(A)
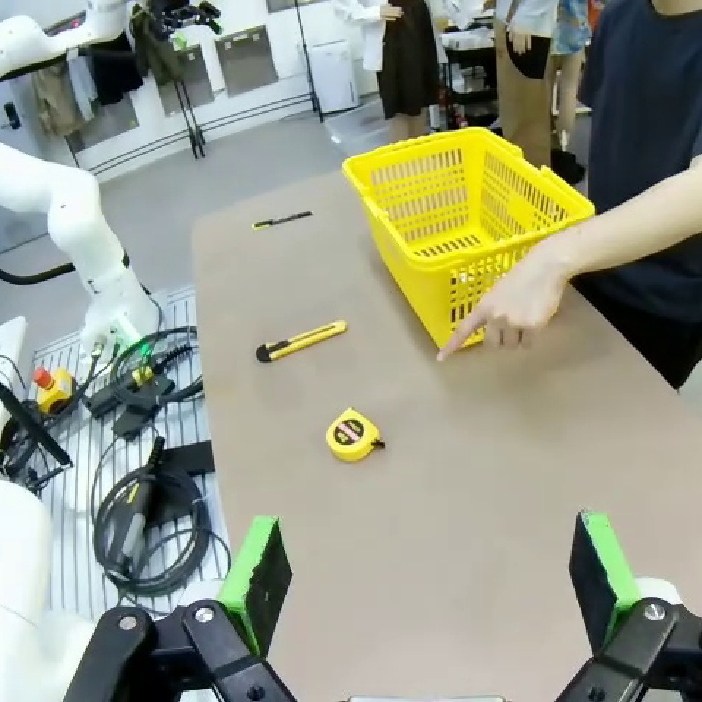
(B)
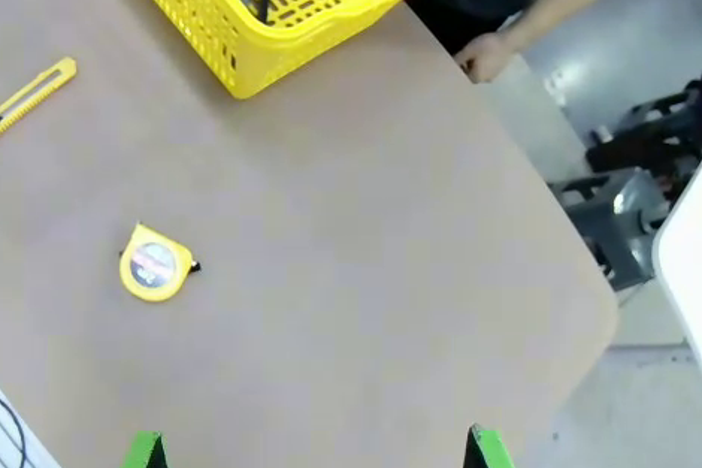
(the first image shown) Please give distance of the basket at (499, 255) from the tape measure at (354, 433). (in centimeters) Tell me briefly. Going straight from the basket at (499, 255) to the tape measure at (354, 433) covers 27.6 centimetres.
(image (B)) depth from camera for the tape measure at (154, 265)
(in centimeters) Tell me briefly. The tape measure at (154, 265) sits 45.7 centimetres from the camera.
